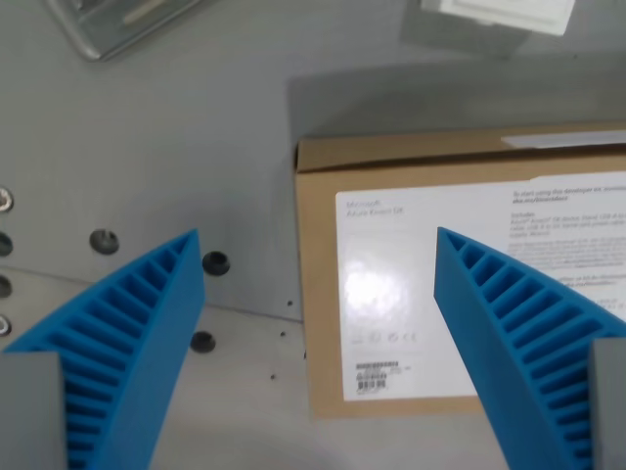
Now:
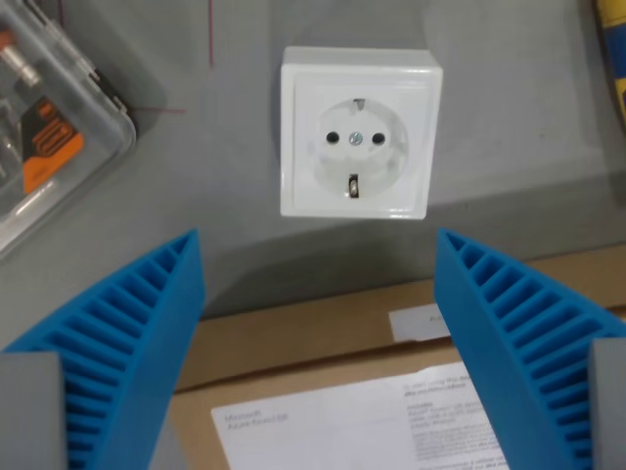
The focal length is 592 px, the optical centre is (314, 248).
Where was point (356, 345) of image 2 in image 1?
[478, 149]
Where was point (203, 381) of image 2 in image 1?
[336, 164]
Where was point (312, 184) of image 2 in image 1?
out of view
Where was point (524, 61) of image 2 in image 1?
out of view
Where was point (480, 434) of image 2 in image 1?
[568, 251]
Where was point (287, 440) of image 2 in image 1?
[396, 234]
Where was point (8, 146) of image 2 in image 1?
out of view
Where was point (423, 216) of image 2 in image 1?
[563, 32]
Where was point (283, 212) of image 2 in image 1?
[442, 9]
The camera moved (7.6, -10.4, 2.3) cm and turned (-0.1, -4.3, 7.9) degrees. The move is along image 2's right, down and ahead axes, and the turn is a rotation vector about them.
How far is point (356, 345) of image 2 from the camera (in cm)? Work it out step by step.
Match in image 1: (478, 149)
Lens distortion: small
Without the rotation = (478, 149) rotated by (0.1, 4.3, -7.9) degrees = (511, 120)
Disparity in y = 120 − 345 = -225 px
Pixels from centre = 120 − 248 = -128 px
Depth = (focal length × move down − pixels from centre × move ahead) ÷ disparity = (592 × (-10.4) − (-128) × 2.3) ÷ (-225) = (-6156.8 − (-294.4)) ÷ (-225) = -5862.4 ÷ (-225) = 26.1 cm
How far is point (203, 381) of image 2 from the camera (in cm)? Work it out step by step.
Match in image 1: (336, 164)
Lens distortion: small
Without the rotation = (336, 164) rotated by (0.1, 4.3, -7.9) degrees = (369, 157)
Disparity in y = 157 − 381 = -224 px
Pixels from centre = 157 − 248 = -91 px
Depth = (focal length × move down − pixels from centre × move ahead) ÷ disparity = (592 × (-10.4) − (-91) × 2.3) ÷ (-224) = (-6156.8 − (-209.3)) ÷ (-224) = -5947.5 ÷ (-224) = 26.6 cm
